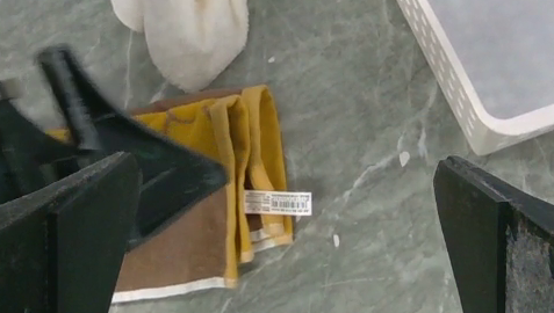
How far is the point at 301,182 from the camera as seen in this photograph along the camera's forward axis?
37.1cm

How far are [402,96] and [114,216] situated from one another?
10.99 inches

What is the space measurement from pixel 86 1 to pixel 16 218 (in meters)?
0.428

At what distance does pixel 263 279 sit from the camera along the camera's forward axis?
14.06 inches

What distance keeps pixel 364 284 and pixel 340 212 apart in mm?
50

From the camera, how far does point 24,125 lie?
0.247 metres

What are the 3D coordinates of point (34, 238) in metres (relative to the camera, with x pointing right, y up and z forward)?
(-0.045, -0.015, 0.097)

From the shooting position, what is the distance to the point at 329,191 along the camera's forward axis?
36.4 centimetres

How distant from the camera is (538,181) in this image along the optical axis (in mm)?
332

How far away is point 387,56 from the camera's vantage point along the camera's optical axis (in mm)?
384

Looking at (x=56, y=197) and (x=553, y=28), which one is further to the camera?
(x=553, y=28)

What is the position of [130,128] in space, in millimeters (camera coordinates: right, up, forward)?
(-73, 15, 257)

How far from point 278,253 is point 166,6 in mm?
203

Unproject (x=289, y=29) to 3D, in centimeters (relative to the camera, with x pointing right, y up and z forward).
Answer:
(1.1, 10.6, 41.1)

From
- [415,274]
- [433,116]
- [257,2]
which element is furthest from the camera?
[257,2]

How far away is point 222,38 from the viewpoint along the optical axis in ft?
1.286

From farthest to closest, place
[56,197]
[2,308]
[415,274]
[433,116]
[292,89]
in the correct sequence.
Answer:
[292,89]
[433,116]
[415,274]
[56,197]
[2,308]

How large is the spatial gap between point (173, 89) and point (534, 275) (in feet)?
1.206

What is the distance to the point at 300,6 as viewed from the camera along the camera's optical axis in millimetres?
416

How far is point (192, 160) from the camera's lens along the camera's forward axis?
28.7 centimetres

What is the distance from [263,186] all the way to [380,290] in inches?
4.08

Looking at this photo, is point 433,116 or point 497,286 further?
point 433,116

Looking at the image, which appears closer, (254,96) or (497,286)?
(497,286)
